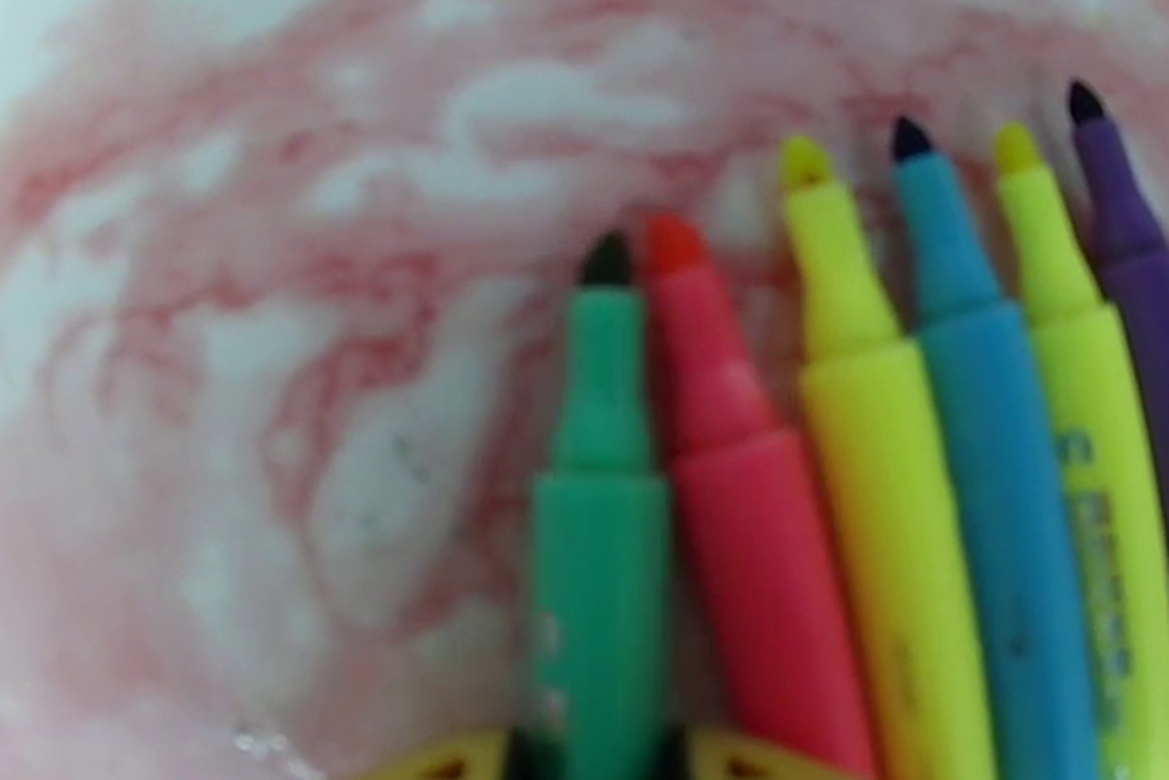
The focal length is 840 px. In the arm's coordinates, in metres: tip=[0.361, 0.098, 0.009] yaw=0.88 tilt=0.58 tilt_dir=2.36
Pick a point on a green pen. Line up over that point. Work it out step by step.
Green pen: pixel (600, 542)
Where the gripper would land: (626, 772)
Offset right in the picture ≈ -0.004 m
Offset up in the picture ≈ 0.029 m
Picture right, in the arm's axes = (cos(yaw), sin(yaw)) = (cos(0.88), sin(0.88)) = (0.637, 0.771)
Picture up, in the arm's axes = (-sin(yaw), cos(yaw)) = (-0.771, 0.637)
Move = offset right × picture right + offset up × picture up = -0.004 × (0.637, 0.771) + 0.029 × (-0.771, 0.637) = (-0.025, 0.015) m
Target = tip + move = (0.361, 0.098) + (-0.025, 0.015) = (0.336, 0.113) m
Distance to move = √((-0.025)² + 0.015²) = 0.029 m
Already lined up (within 0.02 m)? 0.029 ≥ 0.02, so no
